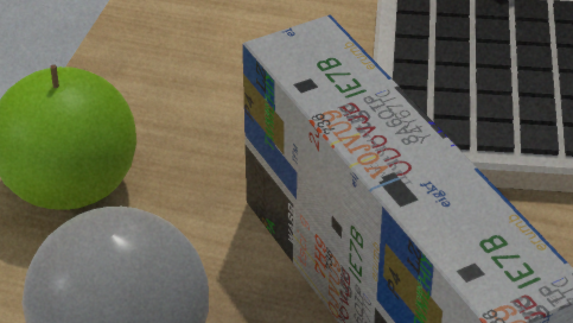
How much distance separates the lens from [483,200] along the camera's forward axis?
480 mm

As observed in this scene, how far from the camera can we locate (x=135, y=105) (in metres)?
0.652

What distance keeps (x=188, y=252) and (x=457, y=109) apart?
16.9 cm

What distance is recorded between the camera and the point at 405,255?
476 mm

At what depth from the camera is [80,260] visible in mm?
491

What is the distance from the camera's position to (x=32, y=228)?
0.593 metres

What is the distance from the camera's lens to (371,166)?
49.3 cm

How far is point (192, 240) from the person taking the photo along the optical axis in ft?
1.927

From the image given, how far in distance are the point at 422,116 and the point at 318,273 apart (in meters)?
0.082

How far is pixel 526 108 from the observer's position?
0.624 metres

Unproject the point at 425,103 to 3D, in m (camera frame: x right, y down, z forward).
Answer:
(0.061, -0.025, 0.626)

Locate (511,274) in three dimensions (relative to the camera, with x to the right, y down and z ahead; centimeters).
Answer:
(7.2, 3.6, 45.5)

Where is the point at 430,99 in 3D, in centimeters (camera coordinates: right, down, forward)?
(6.4, -2.8, 63.3)

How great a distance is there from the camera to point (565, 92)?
0.632 meters
